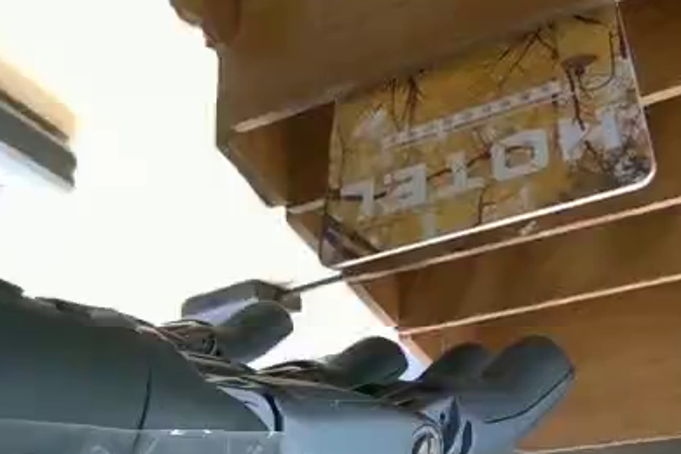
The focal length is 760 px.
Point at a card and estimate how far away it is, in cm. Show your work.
Pixel: (491, 135)
Endpoints: (327, 178), (635, 92)
Size in the image = sqrt((635 - 327)**2 + (178 - 92)**2) = 320 px
Actual size ~ 5.3 cm
Distance = focal length * actual size / size in the image = 760 * 5.3 / 320 = 12.6 cm
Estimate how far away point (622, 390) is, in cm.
21.7
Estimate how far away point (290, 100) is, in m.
0.149
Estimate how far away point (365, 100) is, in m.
0.142
